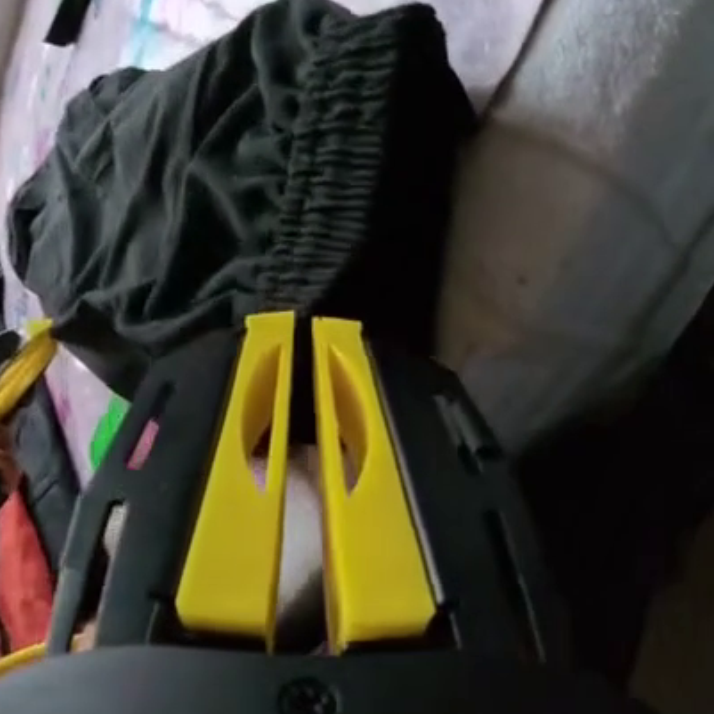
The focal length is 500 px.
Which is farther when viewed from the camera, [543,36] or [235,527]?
[543,36]

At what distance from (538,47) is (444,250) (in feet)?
0.32

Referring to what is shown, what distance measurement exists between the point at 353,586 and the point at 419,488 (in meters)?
0.02

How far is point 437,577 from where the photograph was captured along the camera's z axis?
0.219 feet

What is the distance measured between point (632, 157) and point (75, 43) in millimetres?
961

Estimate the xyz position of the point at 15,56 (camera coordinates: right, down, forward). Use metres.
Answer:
(-1.254, -1.111, 1.355)

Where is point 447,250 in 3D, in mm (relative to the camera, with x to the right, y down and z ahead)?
(41, -47, 219)

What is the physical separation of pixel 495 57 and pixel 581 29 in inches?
1.61

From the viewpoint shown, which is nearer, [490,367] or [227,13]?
[490,367]

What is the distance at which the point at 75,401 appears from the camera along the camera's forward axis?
23.18 inches

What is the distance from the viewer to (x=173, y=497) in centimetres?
7.2

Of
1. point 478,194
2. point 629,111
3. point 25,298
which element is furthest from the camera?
point 25,298

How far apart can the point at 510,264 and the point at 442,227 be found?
3.4cm

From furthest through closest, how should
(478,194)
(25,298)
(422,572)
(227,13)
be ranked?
(25,298) > (227,13) > (478,194) > (422,572)

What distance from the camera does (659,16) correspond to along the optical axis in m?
0.15

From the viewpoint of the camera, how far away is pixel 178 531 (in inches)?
2.66

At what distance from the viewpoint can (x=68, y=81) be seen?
71.7 cm

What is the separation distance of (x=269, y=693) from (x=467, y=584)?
0.03m

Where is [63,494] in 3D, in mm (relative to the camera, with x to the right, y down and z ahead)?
(-390, 193, 587)

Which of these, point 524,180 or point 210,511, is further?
point 524,180

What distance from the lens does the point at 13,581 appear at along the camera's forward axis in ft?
1.82

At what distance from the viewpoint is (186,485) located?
2.91 inches

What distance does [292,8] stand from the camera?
0.777 feet
